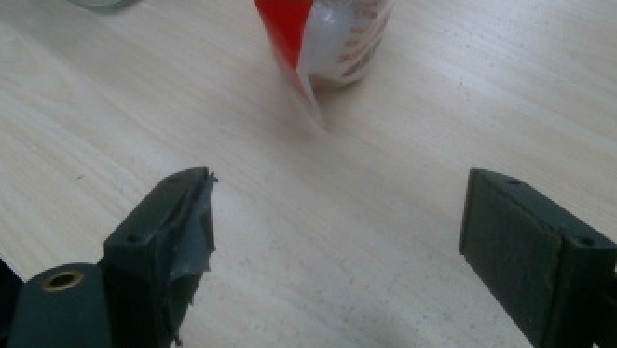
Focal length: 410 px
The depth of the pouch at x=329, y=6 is 0.139 metres.
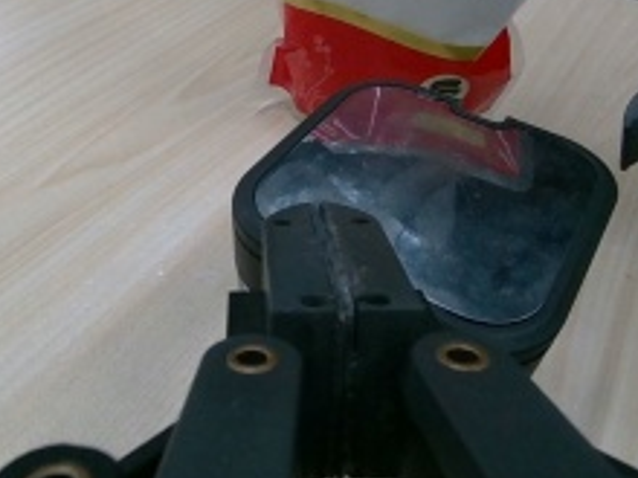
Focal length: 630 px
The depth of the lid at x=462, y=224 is 0.127 metres.
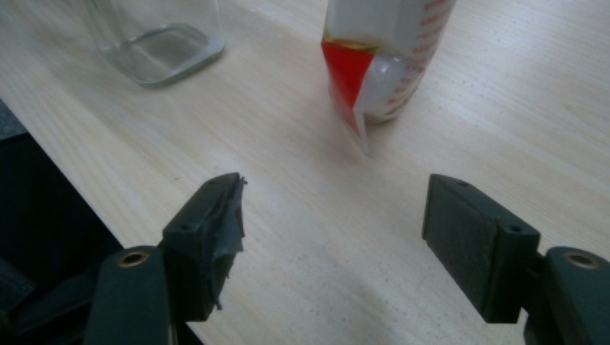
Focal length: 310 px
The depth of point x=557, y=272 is 0.061 metres.
